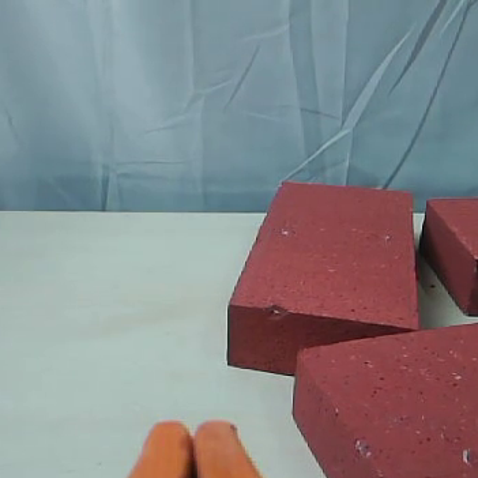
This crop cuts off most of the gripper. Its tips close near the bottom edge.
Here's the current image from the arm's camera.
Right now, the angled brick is 0.384 metres from the gripper tips.
